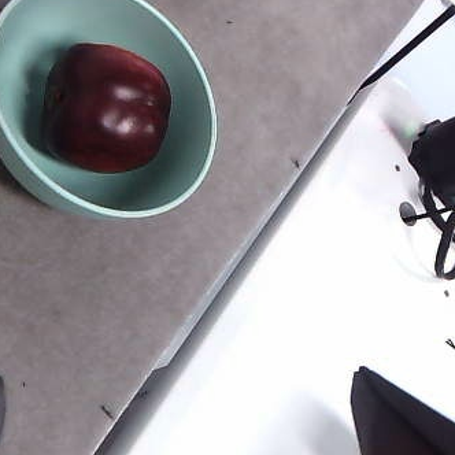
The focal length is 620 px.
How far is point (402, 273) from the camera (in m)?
0.46
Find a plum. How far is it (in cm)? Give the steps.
Location: (108, 110)
Opposite edges: (93, 171), (120, 47)
Span in pixels = √((120 − 93)² + (171 − 47)²) = 127 px
True span ≈ 6.1 cm
Distance = focal length × true span ÷ span in pixels = 620 × 6.1 ÷ 127 = 29.8 cm
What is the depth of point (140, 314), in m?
0.34
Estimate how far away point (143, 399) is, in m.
0.33
